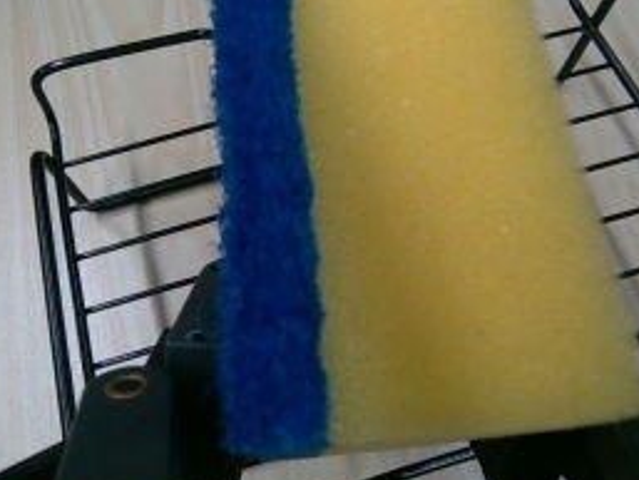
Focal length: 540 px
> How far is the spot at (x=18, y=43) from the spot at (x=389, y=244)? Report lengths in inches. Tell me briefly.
Around 10.0 inches.
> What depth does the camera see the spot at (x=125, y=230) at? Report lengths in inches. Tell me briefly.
8.1 inches from the camera.
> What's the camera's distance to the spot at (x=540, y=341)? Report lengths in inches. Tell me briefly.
2.3 inches, roughly.
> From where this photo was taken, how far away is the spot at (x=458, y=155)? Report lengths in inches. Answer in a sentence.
Its depth is about 2.5 inches.
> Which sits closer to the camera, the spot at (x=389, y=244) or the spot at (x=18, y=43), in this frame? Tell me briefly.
the spot at (x=389, y=244)
